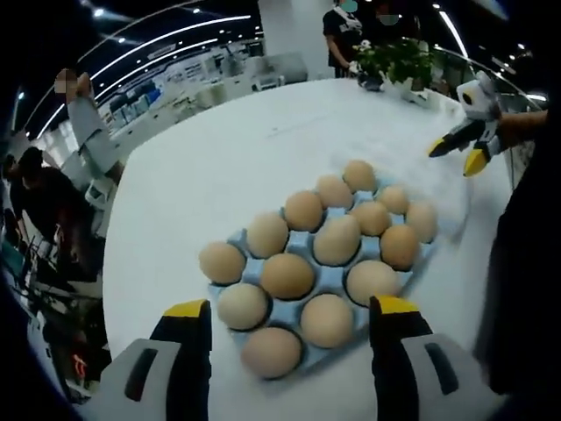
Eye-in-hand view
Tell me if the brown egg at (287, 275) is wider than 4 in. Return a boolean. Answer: False
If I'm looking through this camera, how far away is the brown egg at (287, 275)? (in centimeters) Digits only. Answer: 13.7
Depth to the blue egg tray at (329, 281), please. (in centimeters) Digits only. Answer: 14.2
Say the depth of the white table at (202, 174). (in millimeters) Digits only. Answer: 348
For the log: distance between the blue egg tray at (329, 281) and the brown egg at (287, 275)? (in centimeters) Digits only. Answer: 3.5
